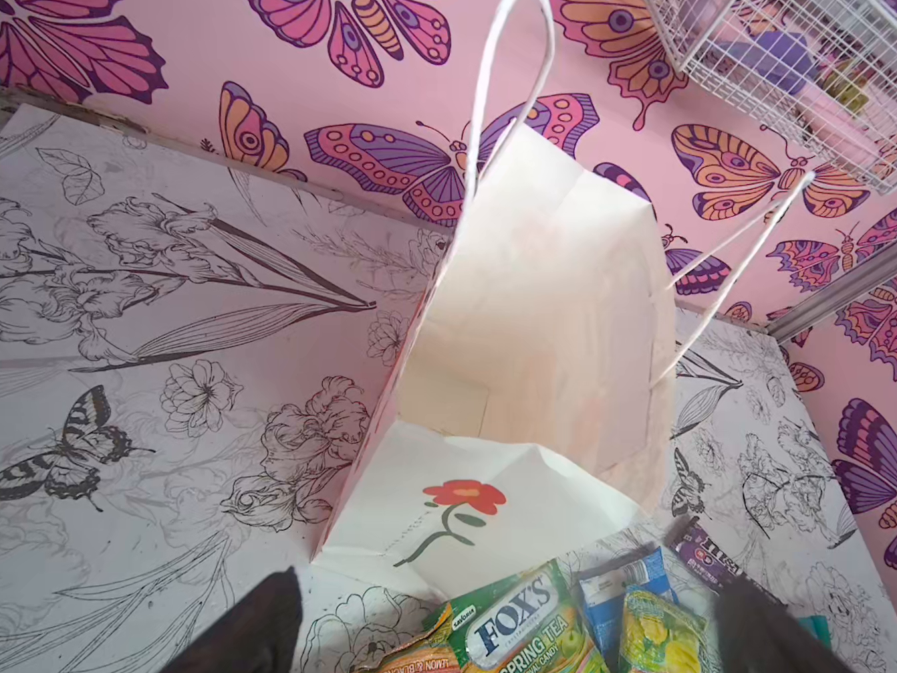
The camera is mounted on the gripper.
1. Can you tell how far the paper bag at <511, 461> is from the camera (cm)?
18.0
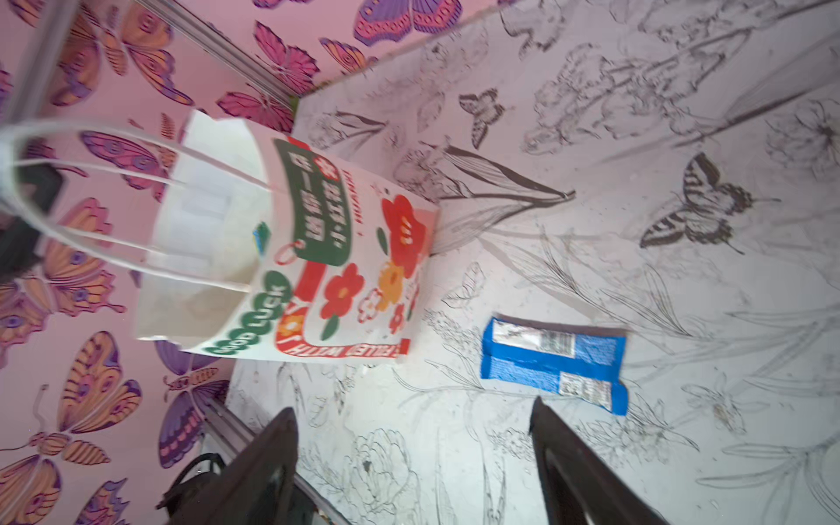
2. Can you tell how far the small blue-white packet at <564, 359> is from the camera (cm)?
28.4
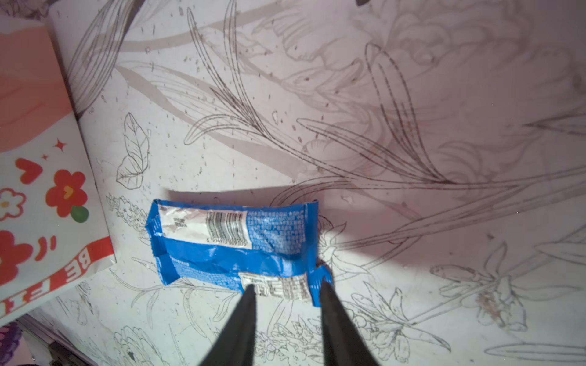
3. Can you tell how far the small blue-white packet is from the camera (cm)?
12.0
